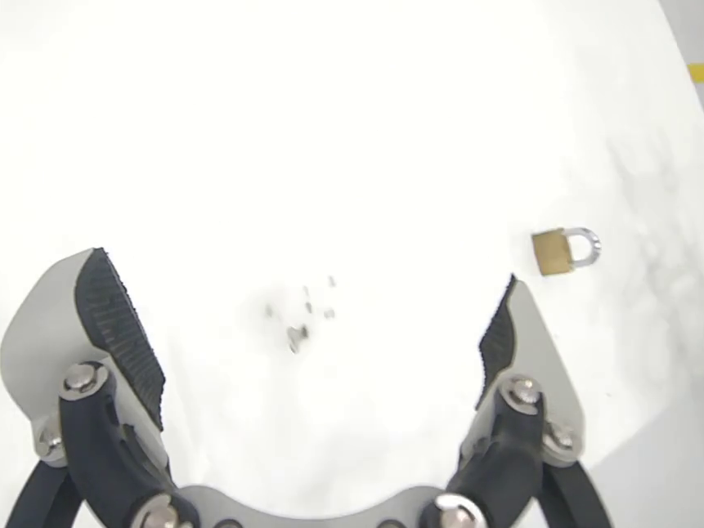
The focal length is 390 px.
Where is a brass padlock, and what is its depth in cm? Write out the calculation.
Position in the image: (551, 247)
Opposite edges: (563, 229), (572, 270)
Size in pixels = sqrt((572 - 563)**2 + (270 - 229)**2) = 42 px
Physical size ~ 4.1 cm
Distance from the camera = focal length * physical size / size in pixels = 390 * 4.1 / 42 = 38.1 cm
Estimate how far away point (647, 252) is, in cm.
45.7
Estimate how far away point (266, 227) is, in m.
0.305
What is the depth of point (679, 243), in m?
0.481
